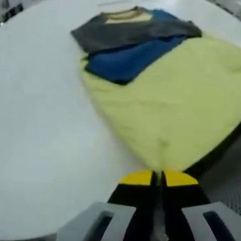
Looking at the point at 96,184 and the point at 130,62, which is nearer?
the point at 96,184

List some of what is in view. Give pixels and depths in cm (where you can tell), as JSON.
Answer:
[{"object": "table", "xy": [20, 122]}, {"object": "garment", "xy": [164, 95], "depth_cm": 19.2}]

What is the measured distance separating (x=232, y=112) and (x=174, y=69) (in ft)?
0.417

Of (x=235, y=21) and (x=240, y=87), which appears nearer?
(x=240, y=87)

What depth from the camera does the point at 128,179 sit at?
100mm

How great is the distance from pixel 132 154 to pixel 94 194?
70 millimetres

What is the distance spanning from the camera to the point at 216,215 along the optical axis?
0.043 meters

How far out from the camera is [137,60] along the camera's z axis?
0.235m

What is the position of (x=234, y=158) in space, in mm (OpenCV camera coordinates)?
(153, 57, 142)

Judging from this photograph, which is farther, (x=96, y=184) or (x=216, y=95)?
(x=216, y=95)

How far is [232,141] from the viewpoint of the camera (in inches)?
6.09

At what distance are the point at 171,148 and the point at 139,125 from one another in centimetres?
4.7

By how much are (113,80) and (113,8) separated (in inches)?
14.10

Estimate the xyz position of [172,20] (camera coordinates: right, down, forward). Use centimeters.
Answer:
(13.0, -28.6, 30.4)

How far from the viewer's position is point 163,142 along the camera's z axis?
0.152 m

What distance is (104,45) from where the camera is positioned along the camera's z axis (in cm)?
25.4

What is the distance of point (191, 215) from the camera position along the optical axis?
4.9 cm

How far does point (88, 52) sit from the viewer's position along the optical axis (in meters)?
0.252
